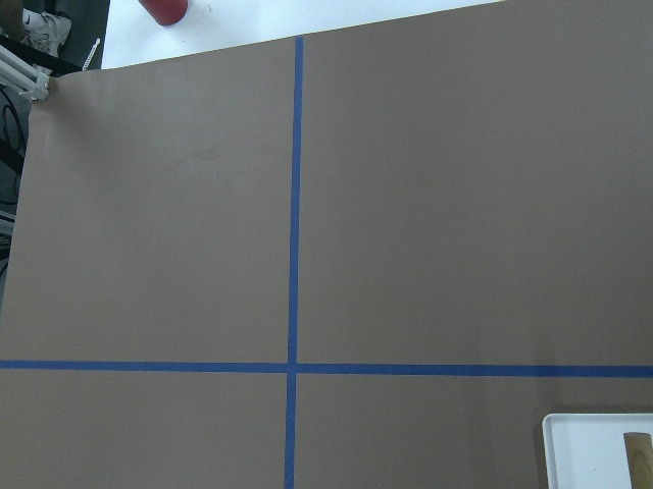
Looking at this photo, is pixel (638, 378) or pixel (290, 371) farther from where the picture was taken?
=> Pixel (290, 371).
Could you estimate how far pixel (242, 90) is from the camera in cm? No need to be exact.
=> 59 centimetres.
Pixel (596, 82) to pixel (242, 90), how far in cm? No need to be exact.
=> 40 centimetres.
